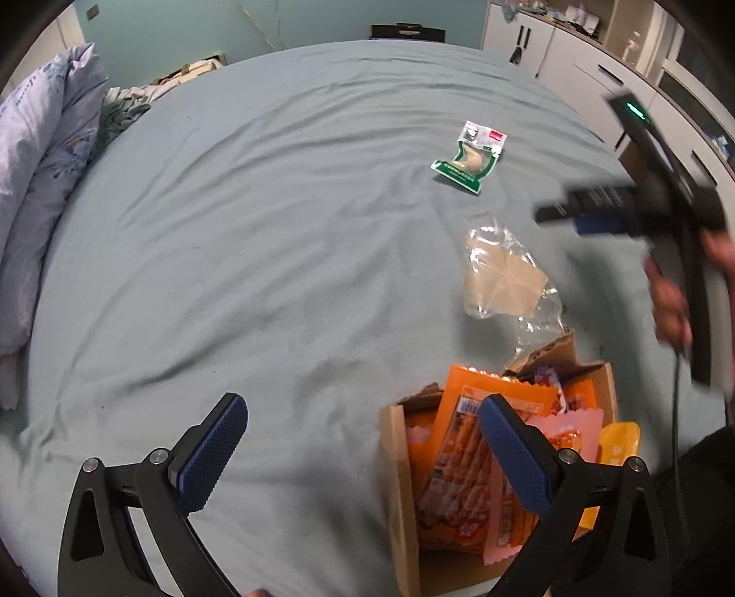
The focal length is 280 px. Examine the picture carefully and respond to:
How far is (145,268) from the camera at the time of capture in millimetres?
237

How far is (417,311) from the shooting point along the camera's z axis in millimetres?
221

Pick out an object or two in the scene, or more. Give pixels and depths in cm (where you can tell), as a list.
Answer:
- bed sheet (257, 257): 23.8 cm
- clear plastic bag (501, 276)
- bunched-up duvet (42, 184)
- cardboard box (395, 459): 12.4 cm

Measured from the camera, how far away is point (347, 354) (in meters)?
0.206

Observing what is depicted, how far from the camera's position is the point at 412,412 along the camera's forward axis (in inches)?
5.73

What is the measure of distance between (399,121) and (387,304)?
0.929 ft

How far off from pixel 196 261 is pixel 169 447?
17.2 centimetres

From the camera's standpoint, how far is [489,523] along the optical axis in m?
0.112

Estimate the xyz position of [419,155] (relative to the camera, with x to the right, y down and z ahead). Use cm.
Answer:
(6.6, -19.0, 29.8)

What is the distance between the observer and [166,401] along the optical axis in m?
0.186

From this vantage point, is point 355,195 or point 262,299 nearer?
point 262,299

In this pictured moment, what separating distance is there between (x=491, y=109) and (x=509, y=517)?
553 mm

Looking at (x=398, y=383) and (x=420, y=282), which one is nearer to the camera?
(x=398, y=383)

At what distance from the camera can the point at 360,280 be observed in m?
0.229

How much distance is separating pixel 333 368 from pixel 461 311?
0.365 ft

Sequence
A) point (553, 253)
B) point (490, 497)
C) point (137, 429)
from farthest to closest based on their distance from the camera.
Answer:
point (553, 253) → point (137, 429) → point (490, 497)

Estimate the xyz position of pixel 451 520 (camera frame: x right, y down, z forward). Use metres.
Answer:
(0.048, 0.113, 0.120)

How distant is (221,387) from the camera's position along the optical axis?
0.635 feet
